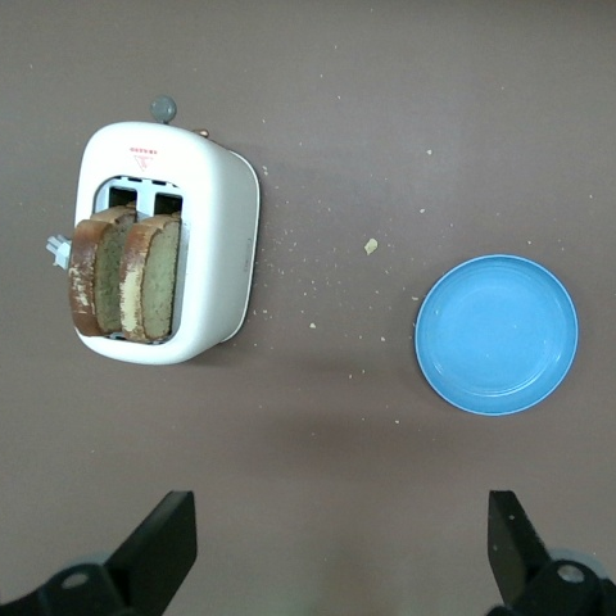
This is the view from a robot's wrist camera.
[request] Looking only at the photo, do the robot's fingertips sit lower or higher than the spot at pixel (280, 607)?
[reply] higher
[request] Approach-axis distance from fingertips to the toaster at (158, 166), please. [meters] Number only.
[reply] 0.292
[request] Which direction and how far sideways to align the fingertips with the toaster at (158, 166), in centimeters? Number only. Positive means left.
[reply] 18.3
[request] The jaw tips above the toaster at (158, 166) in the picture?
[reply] no
